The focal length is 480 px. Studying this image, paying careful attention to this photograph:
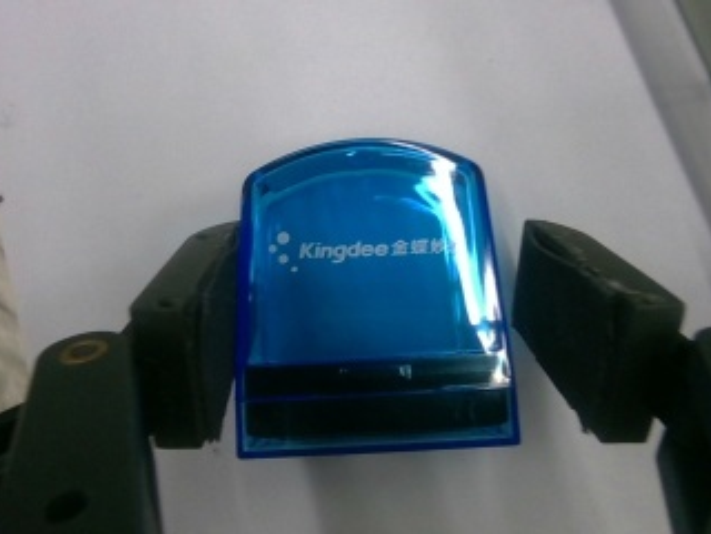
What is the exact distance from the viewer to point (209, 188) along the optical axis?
0.113m

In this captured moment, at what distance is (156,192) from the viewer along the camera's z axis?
0.113 metres

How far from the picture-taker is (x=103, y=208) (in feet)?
0.367

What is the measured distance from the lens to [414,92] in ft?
0.384

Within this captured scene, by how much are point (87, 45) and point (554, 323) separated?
0.126 meters

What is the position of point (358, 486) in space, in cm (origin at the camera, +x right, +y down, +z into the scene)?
(0.1, 4.6, 10.0)

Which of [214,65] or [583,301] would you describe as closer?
[583,301]

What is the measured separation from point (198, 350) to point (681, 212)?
0.360ft

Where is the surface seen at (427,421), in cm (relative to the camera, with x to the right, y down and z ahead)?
(1.3, 2.8, 8.7)

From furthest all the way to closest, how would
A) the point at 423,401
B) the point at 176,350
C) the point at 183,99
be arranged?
the point at 183,99 → the point at 423,401 → the point at 176,350

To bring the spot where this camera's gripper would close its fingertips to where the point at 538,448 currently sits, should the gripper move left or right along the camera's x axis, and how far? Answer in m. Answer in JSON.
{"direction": "right", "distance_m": 0.032}

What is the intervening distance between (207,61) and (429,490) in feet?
0.368

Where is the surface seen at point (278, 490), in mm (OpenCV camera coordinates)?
(-16, 47, 100)

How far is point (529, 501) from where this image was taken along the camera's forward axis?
0.330 ft

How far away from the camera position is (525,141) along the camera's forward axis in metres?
0.115

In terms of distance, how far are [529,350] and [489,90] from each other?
63 mm

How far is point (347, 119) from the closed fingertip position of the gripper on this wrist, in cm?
4.3

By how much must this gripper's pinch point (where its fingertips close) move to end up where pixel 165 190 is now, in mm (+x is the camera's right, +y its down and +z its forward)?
(-52, -25, 0)

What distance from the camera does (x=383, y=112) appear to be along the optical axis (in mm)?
116

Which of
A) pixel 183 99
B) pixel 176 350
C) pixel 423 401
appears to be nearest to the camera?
pixel 176 350

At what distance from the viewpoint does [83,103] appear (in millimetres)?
117

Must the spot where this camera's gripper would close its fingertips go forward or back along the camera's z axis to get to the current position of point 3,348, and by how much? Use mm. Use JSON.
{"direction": "forward", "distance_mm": 80}

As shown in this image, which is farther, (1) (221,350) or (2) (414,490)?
(2) (414,490)

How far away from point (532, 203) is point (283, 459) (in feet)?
0.260

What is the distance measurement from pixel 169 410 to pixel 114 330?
4.7cm

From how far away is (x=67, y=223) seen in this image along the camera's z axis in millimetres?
111

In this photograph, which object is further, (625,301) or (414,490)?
(414,490)
